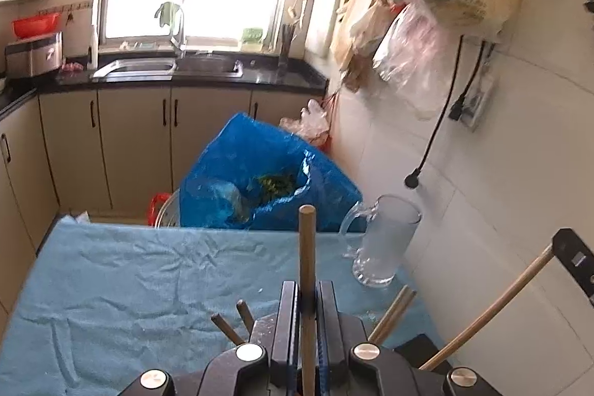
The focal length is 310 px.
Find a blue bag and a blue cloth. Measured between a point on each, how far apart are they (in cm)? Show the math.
Blue bag: pixel (221, 191), depth ~ 77.3 cm
Blue cloth: pixel (114, 301), depth ~ 39.6 cm
Offset across the image ~ 20.1 cm
Depth offset = 77.3 - 39.6 = 37.7 cm
Distance = sqrt(offset across the image**2 + depth offset**2) = sqrt(20.1**2 + 37.7**2) = 42.7 cm
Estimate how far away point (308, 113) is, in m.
1.213
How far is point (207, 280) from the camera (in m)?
0.479
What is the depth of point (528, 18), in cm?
36.8
